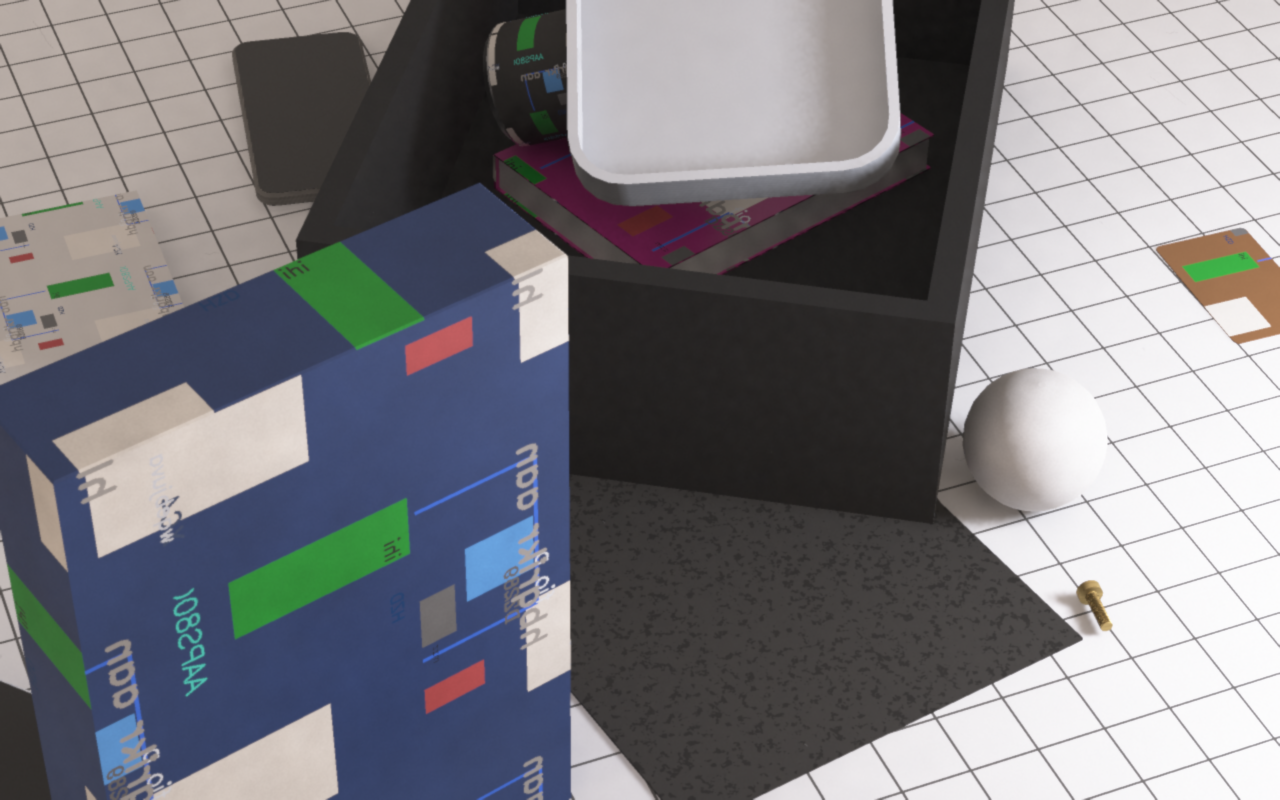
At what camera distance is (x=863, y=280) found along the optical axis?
4.639 feet

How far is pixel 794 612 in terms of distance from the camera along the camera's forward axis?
123.2 centimetres

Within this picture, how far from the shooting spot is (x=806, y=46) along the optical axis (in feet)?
4.487

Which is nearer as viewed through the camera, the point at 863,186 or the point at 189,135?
the point at 863,186

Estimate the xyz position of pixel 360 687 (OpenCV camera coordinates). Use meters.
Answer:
(-0.104, 0.107, 1.020)

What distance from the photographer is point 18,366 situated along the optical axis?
52.75 inches

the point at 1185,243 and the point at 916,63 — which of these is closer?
the point at 1185,243

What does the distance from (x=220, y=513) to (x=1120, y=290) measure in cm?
63.7

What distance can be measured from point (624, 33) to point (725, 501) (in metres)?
0.255

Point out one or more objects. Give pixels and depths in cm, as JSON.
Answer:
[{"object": "phone", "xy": [298, 109], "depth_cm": 152.0}, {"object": "bolt", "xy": [1093, 599], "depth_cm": 123.2}]

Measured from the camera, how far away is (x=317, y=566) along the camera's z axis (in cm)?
96.9

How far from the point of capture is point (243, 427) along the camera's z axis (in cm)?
90.8

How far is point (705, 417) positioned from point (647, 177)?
0.133 meters

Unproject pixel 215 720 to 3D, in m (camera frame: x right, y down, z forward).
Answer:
(-0.152, 0.115, 0.979)

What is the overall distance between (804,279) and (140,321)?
0.339 metres

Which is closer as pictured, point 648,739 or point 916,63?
point 648,739

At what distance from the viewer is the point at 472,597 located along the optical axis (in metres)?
1.033

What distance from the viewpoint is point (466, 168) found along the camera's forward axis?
1.486m
